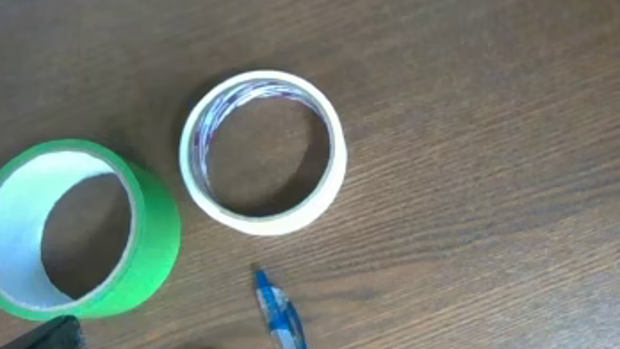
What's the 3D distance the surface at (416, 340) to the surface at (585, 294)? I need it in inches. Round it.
Approximately 4 in.
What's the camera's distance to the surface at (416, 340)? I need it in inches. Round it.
Approximately 12 in.
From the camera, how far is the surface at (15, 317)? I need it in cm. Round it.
Approximately 34 cm.
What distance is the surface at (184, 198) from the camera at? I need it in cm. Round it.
Approximately 34 cm.
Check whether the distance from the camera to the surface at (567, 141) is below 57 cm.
Yes.
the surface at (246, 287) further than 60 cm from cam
No.
